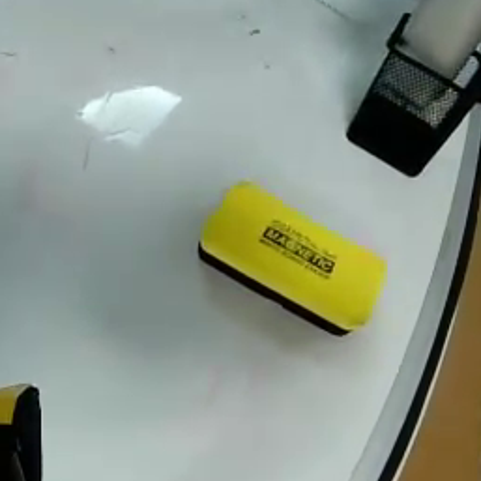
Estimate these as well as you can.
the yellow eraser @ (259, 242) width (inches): 2
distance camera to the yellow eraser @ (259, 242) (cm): 23
